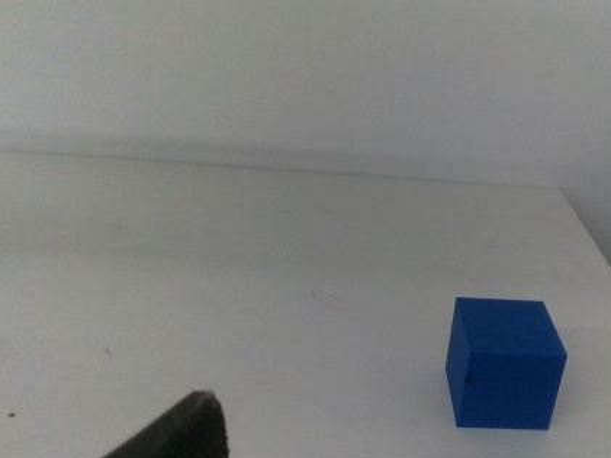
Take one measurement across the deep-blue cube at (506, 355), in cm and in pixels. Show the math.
Physical span ≈ 6.8 cm
Edge pixels: (503, 428), (509, 300)
Apparent span = √((509 - 503)² + (428 - 300)²) = 128 px
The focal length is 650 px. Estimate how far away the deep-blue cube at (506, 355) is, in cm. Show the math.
Depth = focal length × physical span / apparent span = 650 × 6.8 / 128 = 34.5 cm
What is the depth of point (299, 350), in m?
0.39
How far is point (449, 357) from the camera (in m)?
0.37
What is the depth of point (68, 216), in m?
0.52
